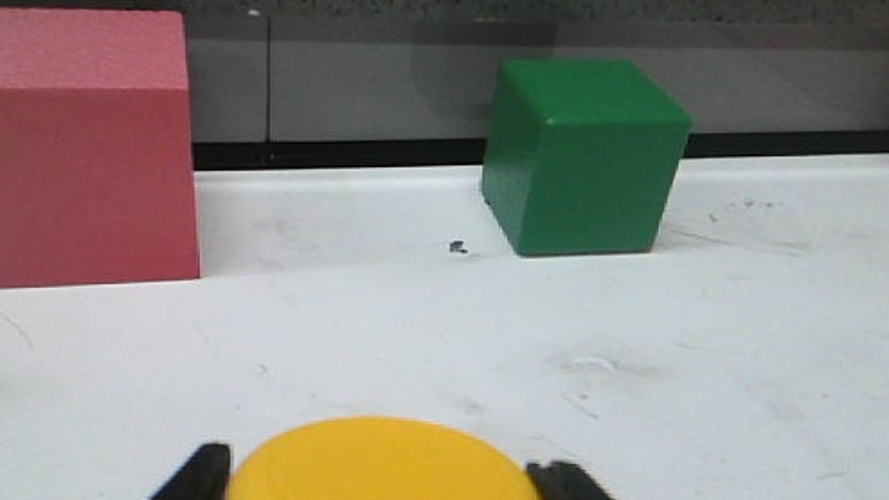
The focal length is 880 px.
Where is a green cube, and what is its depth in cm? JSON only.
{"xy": [585, 142], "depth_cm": 27.0}
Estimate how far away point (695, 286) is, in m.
0.287
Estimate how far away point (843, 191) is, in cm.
35.4
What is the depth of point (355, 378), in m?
0.235
